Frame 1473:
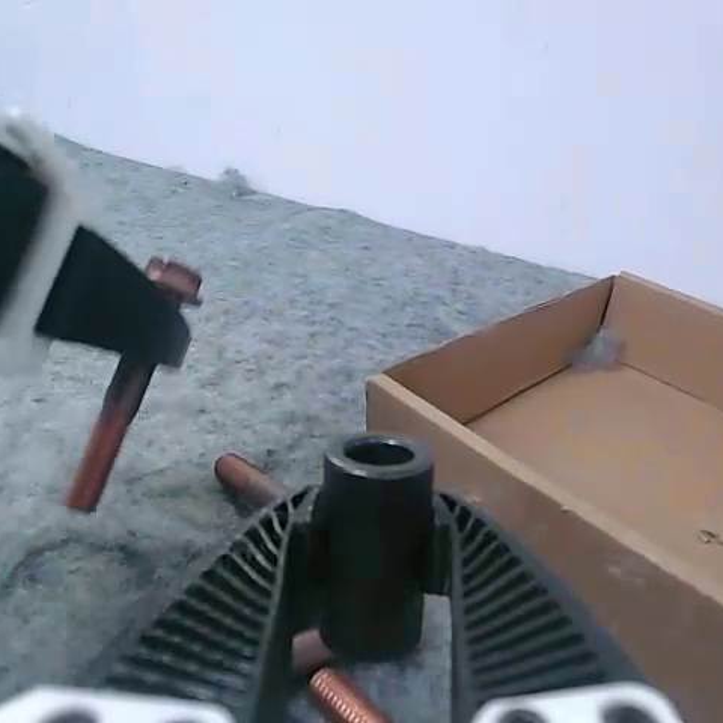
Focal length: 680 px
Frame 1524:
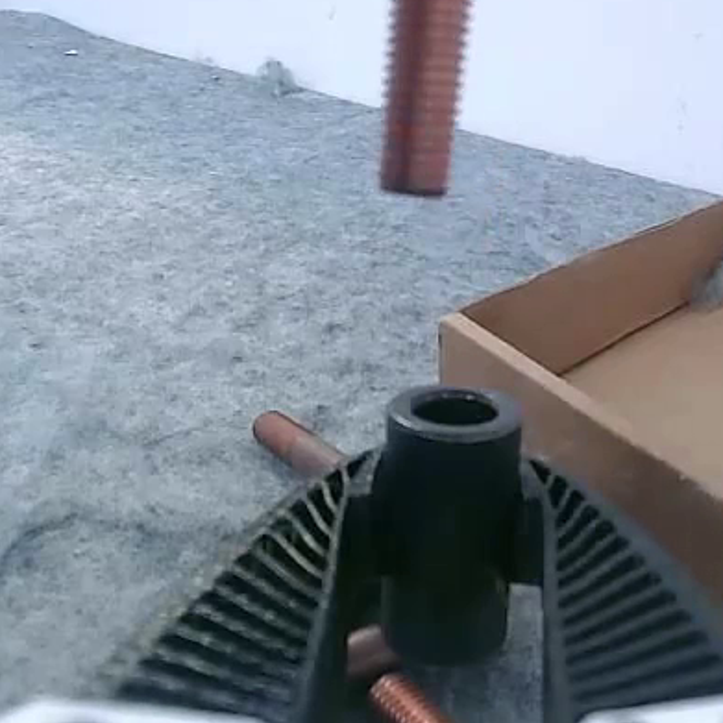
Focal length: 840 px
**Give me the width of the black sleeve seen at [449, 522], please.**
approximately 22 mm

